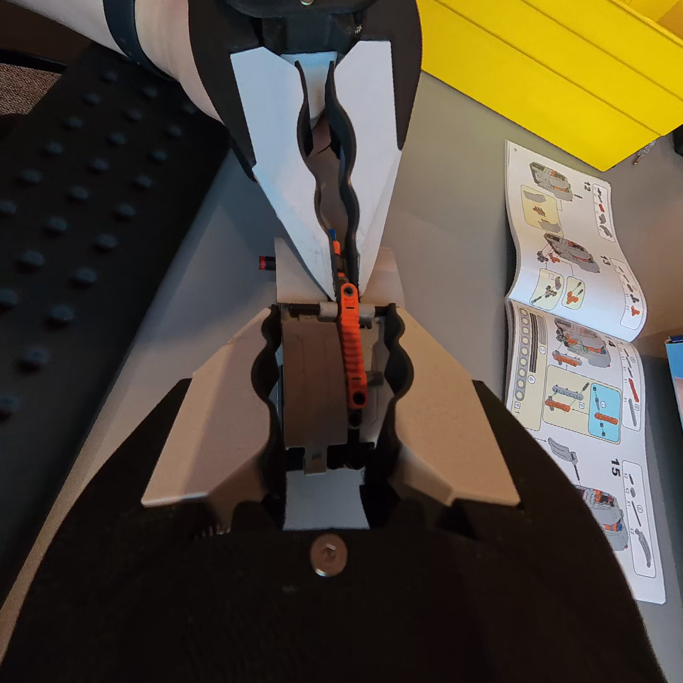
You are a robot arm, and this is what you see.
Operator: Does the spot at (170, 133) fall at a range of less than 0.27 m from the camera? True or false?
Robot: true
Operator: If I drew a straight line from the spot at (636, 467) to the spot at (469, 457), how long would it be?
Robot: 259 mm
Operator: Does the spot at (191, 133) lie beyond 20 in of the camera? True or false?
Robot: false
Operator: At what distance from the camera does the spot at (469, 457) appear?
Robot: 71 mm
